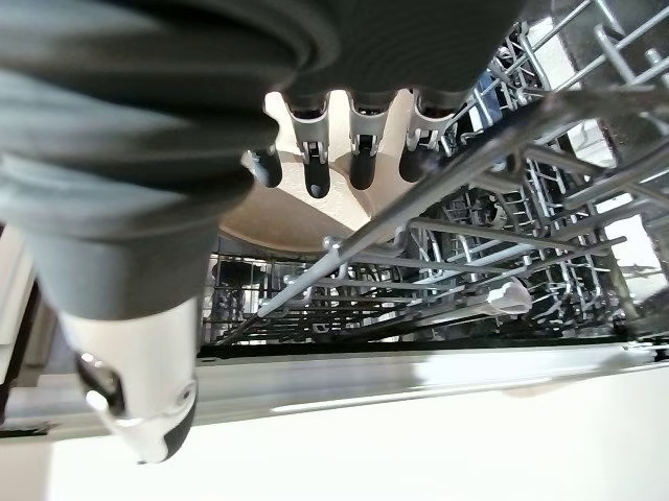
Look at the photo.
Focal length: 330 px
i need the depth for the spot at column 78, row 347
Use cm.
6.6

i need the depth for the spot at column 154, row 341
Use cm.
6.8

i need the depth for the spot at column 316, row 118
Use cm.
12.9

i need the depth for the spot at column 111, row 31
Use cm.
3.8

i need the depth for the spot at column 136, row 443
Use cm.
8.5

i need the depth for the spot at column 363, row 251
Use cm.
10.2

